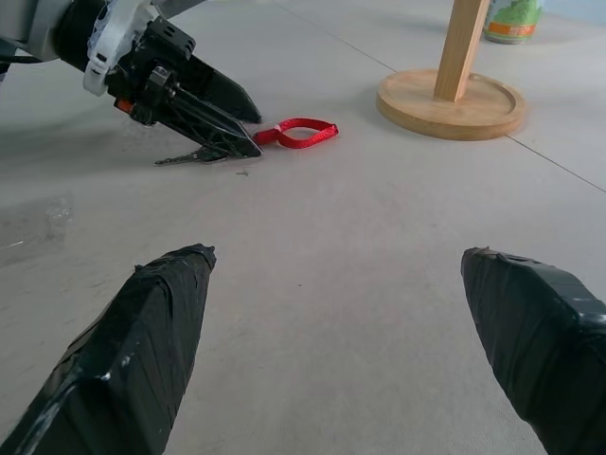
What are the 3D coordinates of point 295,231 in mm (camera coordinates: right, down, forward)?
(-1, 3, 216)

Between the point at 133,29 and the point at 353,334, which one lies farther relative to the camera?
the point at 133,29

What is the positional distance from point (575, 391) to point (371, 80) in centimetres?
37.3

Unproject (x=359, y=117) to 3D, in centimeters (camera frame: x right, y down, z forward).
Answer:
(5.3, -9.5, 32.3)

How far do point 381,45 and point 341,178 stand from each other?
0.307m

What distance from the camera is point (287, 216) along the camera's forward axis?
226mm

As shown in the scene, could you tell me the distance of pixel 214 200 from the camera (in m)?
0.237

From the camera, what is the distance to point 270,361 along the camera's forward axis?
6.16 inches

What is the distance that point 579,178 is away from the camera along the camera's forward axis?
0.250 meters

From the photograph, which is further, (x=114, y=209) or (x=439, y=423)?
(x=114, y=209)

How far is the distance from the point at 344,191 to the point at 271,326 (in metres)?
0.108

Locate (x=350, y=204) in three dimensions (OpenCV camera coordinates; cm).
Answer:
(3.3, -1.4, 23.3)

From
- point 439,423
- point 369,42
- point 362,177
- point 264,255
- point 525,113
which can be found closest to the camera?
point 439,423

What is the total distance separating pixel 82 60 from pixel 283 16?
438mm

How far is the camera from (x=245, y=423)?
138 mm

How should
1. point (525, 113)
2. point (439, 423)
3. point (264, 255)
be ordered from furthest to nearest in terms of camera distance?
point (525, 113), point (264, 255), point (439, 423)

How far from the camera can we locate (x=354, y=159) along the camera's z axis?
272 millimetres

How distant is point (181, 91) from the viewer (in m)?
0.233

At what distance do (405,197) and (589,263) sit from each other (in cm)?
10.3

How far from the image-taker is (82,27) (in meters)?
0.222

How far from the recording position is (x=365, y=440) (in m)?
0.133
